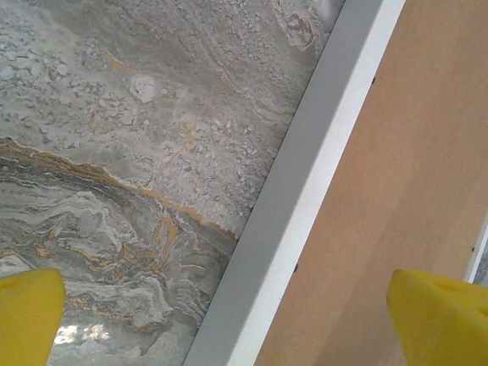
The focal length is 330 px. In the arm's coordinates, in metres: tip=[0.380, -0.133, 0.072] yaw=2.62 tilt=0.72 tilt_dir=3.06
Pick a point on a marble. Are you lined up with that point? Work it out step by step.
Marble: pixel (124, 94)
Spot straight below the gripper: (141, 231)
Error right in the image: about -0.004 m
Error up in the image: about 0.055 m
Image right, in the arm's axes = (cos(yaw), sin(yaw)) = (cos(2.62), sin(2.62)) = (-0.867, 0.498)
Image up, in the arm's axes = (-sin(yaw), cos(yaw)) = (-0.498, -0.867)
Move = error right * image right + error up * image up = -0.004 * (-0.867, 0.498) + 0.055 * (-0.498, -0.867) = (-0.024, -0.050) m
Goal = tip + move = (0.380, -0.133) + (-0.024, -0.050) = (0.356, -0.183) m
Distance to move = sqrt((-0.024)^2 + (-0.050)^2) = 0.055 m
Lined up (within 0.02 m)? 0.055 >= 0.02, so no
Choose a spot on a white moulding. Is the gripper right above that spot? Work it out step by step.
White moulding: pixel (229, 340)
Spot straight below the gripper: (141, 231)
Error right in the image: about 0.033 m
Error up in the image: about -0.055 m
Image right, in the arm's axes = (cos(yaw), sin(yaw)) = (cos(2.62), sin(2.62)) = (-0.867, 0.498)
Image up, in the arm's axes = (-sin(yaw), cos(yaw)) = (-0.498, -0.867)
Move = error right * image right + error up * image up = 0.033 * (-0.867, 0.498) + (-0.055) * (-0.498, -0.867) = (-0.001, 0.064) m
Goal = tip + move = (0.380, -0.133) + (-0.001, 0.064) = (0.379, -0.069) m
Distance to move = sqrt((-0.001)^2 + 0.064^2) = 0.064 m
Lined up (within 0.02 m)? 0.064 >= 0.02, so no
